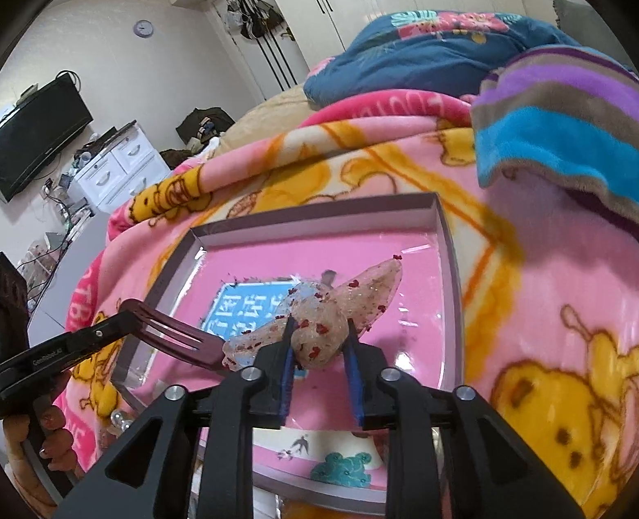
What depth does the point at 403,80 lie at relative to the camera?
0.326 metres

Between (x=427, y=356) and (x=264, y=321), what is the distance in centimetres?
13.4

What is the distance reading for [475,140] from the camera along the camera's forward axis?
0.170 m

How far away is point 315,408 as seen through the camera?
0.487 ft

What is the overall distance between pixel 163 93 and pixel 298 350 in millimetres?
2490

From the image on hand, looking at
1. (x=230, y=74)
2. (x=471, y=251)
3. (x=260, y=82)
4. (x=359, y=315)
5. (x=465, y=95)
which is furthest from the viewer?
(x=260, y=82)

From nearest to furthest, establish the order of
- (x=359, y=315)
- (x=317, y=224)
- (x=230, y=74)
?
(x=359, y=315), (x=317, y=224), (x=230, y=74)

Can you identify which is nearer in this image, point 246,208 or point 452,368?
point 452,368

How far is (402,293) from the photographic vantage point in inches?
7.33

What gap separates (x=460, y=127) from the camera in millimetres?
297

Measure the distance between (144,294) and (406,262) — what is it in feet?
1.203

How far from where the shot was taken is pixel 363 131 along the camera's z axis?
12.91 inches

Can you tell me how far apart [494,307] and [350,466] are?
0.147 meters

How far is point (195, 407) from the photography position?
0.063 metres

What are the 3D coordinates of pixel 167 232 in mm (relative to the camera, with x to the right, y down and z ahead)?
(-290, -53, 416)

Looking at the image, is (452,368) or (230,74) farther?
(230,74)

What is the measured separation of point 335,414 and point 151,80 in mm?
2522

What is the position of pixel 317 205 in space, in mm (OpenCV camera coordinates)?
(-2, -52, 241)

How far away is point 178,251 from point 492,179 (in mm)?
353

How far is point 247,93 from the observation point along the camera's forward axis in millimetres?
2663

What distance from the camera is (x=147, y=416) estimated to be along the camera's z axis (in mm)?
49

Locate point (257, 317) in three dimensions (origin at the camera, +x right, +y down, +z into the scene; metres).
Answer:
(-0.055, 0.051, 0.213)

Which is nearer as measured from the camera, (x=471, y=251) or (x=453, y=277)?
(x=453, y=277)
